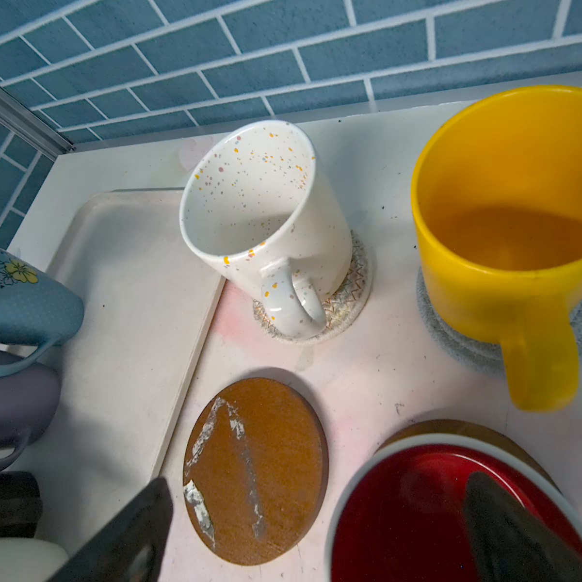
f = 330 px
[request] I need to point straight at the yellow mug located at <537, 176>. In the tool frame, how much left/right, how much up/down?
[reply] right: 4.3 inches, then up: 2.7 inches
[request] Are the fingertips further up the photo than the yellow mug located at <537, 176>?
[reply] no
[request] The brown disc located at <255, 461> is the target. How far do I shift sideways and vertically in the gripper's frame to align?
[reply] left: 1.5 inches, then down: 4.0 inches
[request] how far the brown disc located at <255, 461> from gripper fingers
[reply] about 5.6 inches
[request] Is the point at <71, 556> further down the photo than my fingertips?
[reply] yes
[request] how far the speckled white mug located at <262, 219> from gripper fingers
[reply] about 7.7 inches
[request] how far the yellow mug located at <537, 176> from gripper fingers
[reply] about 6.6 inches
